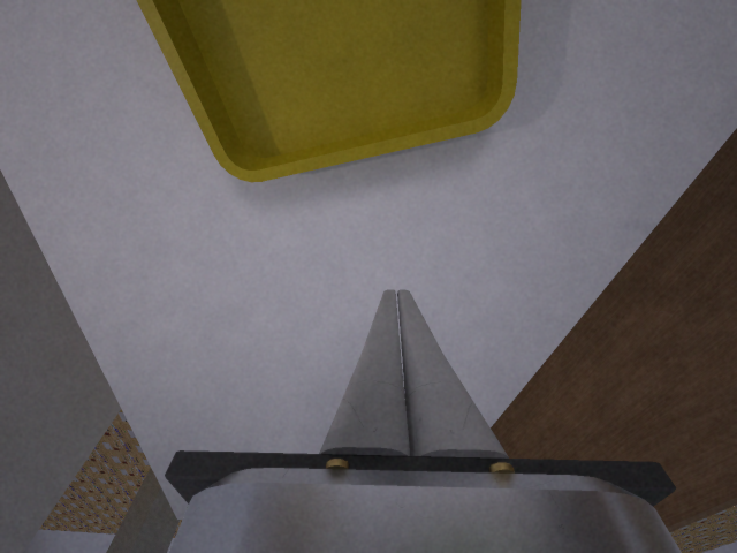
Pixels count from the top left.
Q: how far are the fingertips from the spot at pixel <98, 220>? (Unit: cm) Around 28.1 cm
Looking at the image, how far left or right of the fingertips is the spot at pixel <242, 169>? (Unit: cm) 9.9 cm to the left
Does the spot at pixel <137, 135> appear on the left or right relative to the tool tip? Left
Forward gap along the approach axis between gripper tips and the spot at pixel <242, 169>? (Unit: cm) Around 10.3 cm
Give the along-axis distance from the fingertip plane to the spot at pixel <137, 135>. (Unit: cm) Around 13.4 cm
